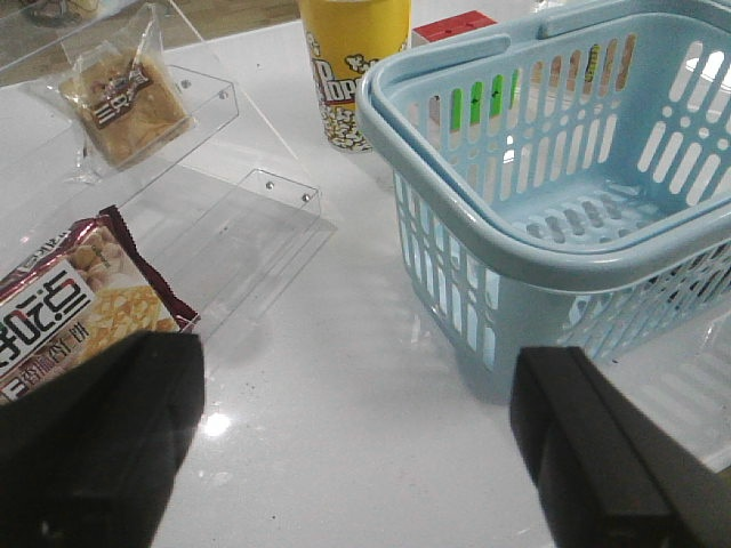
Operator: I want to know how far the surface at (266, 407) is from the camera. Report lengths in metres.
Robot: 0.418 m
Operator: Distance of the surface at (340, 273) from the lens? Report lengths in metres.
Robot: 0.508 m
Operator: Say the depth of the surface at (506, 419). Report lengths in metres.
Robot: 0.402 m
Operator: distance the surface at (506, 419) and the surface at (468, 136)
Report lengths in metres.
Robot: 0.221 m
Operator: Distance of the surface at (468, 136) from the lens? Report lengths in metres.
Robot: 0.456 m
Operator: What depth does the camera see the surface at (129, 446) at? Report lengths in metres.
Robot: 0.077 m
